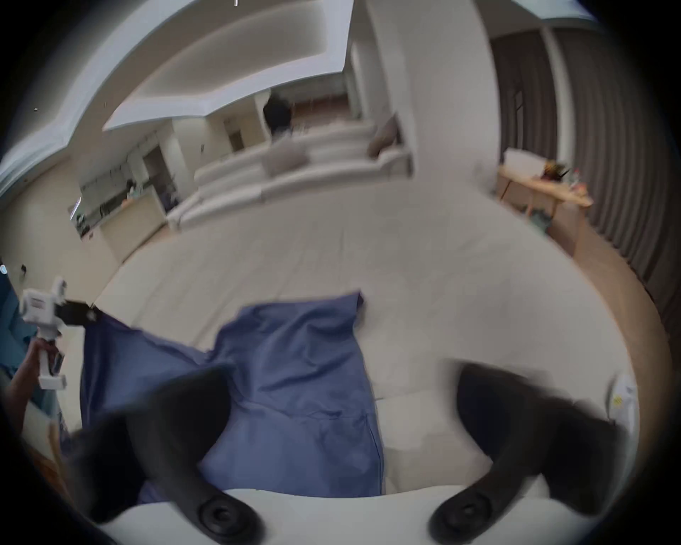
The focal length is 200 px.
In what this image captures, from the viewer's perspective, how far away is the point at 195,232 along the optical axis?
2.451 feet

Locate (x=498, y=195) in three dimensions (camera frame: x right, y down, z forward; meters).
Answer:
(1.413, -0.692, 1.358)

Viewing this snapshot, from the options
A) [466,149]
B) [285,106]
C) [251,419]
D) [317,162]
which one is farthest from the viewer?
[285,106]

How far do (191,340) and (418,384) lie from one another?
1.182 feet

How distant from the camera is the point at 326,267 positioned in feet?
1.22

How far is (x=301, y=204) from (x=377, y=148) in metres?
1.31

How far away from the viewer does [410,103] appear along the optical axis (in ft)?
3.45

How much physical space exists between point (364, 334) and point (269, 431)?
0.17m

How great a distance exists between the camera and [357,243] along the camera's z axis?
1.372 ft

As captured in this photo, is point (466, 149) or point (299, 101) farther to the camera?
point (299, 101)

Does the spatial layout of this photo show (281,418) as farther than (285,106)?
No

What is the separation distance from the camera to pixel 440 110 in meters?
1.04

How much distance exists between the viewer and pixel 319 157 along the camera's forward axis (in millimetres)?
1891

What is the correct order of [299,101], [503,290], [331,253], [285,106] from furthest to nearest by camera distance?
[299,101] → [285,106] → [331,253] → [503,290]

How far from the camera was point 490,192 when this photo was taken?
1418 mm

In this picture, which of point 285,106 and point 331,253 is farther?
point 285,106

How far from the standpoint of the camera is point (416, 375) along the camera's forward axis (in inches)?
7.72

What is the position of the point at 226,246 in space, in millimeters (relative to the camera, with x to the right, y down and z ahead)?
(-339, -79, 541)

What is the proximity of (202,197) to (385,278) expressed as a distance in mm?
2736

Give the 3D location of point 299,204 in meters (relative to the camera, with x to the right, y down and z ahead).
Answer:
(-0.146, -0.248, 0.695)

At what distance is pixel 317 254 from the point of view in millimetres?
412

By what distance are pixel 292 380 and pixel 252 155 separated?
7.944ft

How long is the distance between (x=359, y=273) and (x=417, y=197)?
38.3 cm
